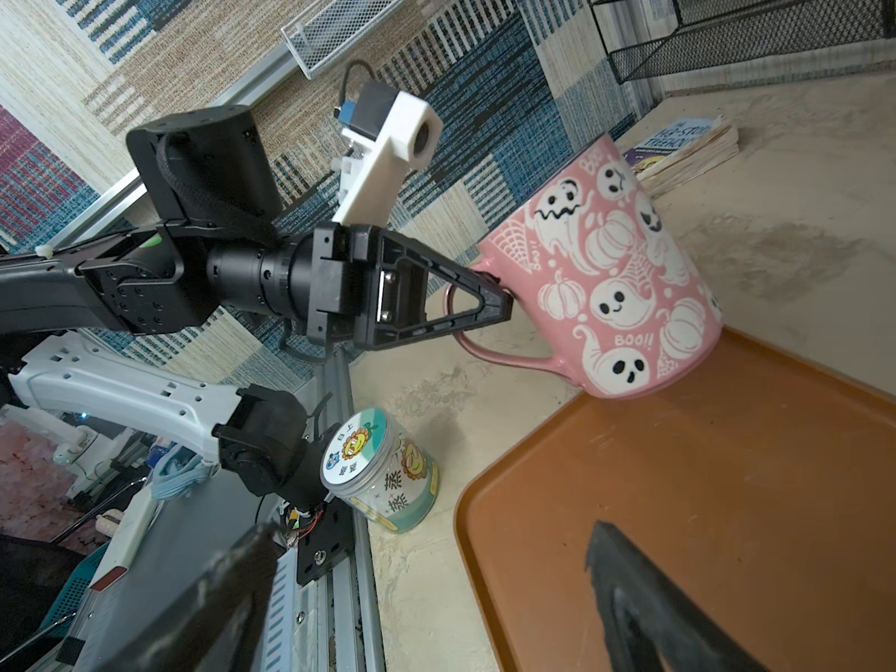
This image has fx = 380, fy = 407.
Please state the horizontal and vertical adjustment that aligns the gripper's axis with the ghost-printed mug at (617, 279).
Go 9.1 cm to the right and 2.7 cm up.

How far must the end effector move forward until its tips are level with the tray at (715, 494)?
10.5 cm in the pointing direction.

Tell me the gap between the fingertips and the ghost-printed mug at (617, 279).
roughly 14.5 cm

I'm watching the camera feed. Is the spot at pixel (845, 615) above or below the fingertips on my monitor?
In the photo, the spot at pixel (845, 615) is below the fingertips.

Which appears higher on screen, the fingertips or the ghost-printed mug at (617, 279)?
The ghost-printed mug at (617, 279) is higher in the image.

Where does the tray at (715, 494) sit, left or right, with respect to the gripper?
right

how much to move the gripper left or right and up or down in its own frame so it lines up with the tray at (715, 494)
To line the gripper up with the tray at (715, 494) in its own frame, it should move 18.0 cm to the right and 10.5 cm down.

